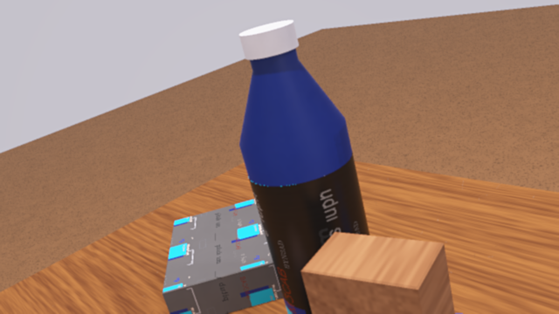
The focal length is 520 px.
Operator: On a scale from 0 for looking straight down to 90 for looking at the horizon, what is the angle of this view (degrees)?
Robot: 70
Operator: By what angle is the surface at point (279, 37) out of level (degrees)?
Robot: 90
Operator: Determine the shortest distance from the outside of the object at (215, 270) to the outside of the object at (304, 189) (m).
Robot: 0.018
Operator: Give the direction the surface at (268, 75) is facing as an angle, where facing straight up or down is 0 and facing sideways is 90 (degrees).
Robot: 66
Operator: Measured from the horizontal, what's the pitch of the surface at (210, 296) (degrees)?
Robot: 90
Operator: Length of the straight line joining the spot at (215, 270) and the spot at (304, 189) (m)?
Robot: 0.138
